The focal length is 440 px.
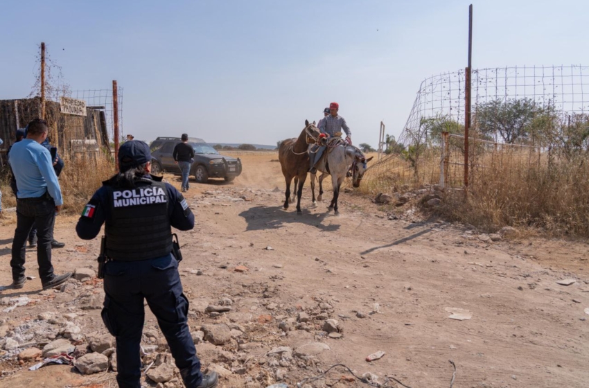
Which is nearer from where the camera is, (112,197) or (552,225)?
(112,197)

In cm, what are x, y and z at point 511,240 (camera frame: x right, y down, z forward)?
(391, 84, 802)

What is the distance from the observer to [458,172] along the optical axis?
10.3 metres

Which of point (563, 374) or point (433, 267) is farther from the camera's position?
point (433, 267)

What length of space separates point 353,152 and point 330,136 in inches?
32.8

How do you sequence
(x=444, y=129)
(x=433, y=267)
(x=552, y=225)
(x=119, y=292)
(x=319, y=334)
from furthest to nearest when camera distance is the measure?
(x=444, y=129) > (x=552, y=225) > (x=433, y=267) > (x=319, y=334) > (x=119, y=292)

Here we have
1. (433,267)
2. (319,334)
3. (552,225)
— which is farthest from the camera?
(552,225)

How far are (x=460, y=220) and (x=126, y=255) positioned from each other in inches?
303

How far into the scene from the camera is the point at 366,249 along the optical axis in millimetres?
7742

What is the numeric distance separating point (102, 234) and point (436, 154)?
8477mm

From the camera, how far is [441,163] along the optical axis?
10359mm

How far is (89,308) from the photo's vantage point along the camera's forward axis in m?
5.14

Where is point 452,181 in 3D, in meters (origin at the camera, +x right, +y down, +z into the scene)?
(3.66, -0.28, 10.29)

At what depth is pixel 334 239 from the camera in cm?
847

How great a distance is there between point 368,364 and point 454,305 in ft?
6.03

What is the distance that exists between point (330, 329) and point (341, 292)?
1.15 metres

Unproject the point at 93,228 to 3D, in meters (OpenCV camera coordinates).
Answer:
(-1.46, 0.25, 3.23)

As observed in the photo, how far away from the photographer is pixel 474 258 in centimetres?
718

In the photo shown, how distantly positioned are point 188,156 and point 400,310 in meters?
10.2

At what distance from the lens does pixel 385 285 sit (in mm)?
5926

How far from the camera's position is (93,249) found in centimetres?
771

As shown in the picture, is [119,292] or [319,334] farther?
[319,334]

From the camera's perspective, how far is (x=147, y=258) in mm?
3227
